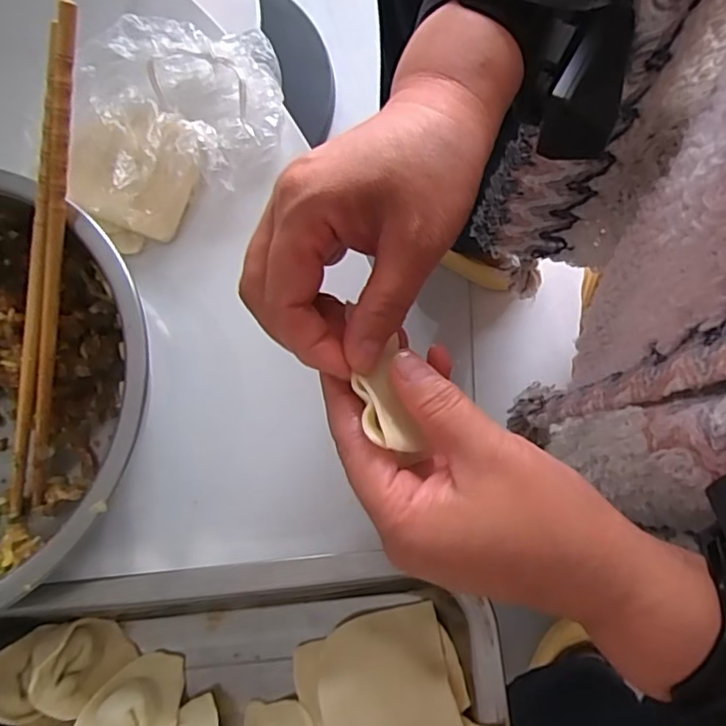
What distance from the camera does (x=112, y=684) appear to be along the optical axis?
0.287 metres

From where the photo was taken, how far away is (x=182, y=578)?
0.268m

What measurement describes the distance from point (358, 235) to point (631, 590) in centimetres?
15.1

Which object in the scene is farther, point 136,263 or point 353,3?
point 353,3

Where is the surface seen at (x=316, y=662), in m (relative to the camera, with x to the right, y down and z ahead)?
(-0.021, 0.141, 0.280)

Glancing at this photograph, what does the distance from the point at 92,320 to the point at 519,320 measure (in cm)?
51.6

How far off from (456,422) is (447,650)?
4.97 inches

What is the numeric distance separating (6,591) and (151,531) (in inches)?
2.88

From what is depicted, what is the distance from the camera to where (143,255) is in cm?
33.5

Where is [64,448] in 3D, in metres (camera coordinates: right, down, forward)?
(-0.159, 0.046, 0.324)

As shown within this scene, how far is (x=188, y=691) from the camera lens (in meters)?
0.295

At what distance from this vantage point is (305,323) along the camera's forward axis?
0.695 feet

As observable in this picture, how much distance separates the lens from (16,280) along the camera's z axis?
1.038 feet

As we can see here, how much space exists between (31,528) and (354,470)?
7.79 inches

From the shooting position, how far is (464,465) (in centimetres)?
19.8

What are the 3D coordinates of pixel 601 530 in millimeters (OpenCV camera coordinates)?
(79, 55, 187)

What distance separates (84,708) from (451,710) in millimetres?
168

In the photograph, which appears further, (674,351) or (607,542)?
(674,351)

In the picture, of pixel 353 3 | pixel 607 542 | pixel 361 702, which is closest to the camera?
pixel 607 542

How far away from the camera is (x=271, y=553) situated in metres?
0.299

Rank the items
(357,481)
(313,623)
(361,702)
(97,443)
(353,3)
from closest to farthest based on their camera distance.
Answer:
(357,481) → (361,702) → (313,623) → (97,443) → (353,3)

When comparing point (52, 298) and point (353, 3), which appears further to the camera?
point (353, 3)

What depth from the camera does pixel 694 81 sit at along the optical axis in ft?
0.974
